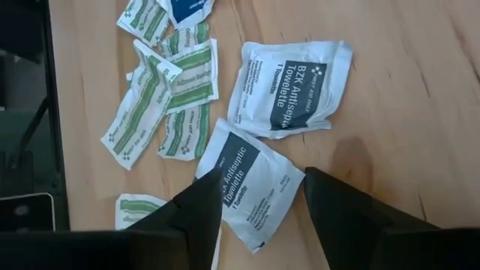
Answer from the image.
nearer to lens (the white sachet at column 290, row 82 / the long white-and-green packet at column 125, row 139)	the white sachet
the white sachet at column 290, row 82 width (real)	5.0 centimeters
